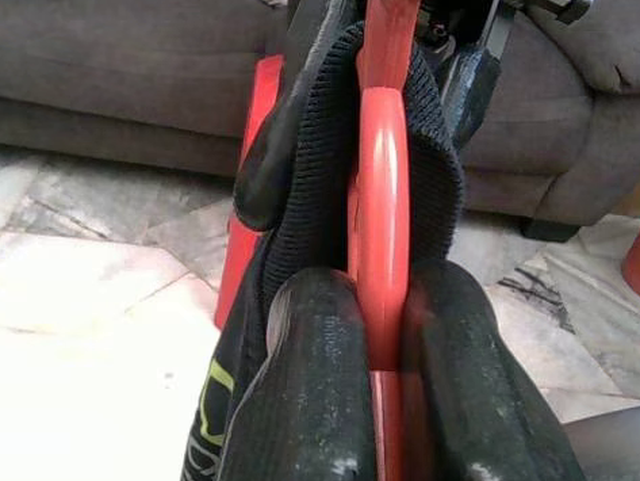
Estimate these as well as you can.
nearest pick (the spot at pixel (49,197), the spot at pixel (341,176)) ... the spot at pixel (341,176)
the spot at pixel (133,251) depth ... 116.3cm
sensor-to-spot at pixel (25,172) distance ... 128.3cm
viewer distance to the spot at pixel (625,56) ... 109.5cm
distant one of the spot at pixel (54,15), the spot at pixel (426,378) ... the spot at pixel (54,15)
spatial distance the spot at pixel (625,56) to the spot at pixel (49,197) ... 126.8cm
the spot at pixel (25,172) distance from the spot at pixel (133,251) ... 36.2cm
